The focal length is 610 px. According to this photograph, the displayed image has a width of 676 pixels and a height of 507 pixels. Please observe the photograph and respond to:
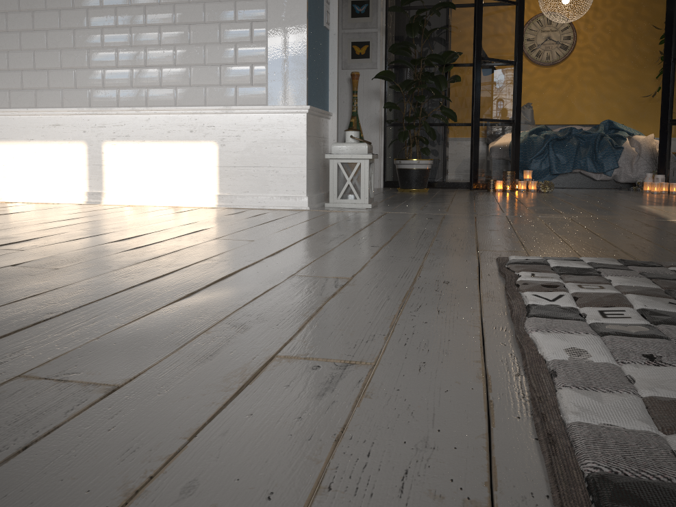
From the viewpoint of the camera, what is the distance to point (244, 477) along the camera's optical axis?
0.59 metres

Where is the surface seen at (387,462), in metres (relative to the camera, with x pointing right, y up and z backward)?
(0.05, -0.21, -0.62)

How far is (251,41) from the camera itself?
11.2 feet

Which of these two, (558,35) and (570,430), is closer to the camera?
(570,430)

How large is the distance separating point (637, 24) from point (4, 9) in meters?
7.45

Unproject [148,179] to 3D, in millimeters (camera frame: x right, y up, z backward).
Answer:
(-1158, 452, -3694)

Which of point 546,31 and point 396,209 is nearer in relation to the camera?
point 396,209

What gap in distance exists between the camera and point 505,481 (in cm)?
59

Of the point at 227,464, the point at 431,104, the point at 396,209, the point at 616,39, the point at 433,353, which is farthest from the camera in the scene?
the point at 616,39

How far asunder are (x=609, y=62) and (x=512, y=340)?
8.14 metres

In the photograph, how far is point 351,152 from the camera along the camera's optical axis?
11.9 ft

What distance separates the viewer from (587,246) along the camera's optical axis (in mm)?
2102

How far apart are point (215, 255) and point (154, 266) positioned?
23 centimetres

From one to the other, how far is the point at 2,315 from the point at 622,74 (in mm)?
8469

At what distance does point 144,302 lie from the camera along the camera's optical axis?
1280 mm

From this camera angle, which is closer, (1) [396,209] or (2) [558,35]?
(1) [396,209]

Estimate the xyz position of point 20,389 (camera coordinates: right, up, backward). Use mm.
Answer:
(-414, -176, -806)

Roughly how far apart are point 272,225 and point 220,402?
1.98 m

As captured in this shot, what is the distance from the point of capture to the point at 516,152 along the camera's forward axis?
581 cm

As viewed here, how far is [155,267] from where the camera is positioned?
5.45ft

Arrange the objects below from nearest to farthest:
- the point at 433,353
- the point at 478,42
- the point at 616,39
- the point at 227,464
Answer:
1. the point at 227,464
2. the point at 433,353
3. the point at 478,42
4. the point at 616,39

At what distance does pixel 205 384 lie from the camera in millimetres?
825

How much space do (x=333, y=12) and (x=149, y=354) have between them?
338cm
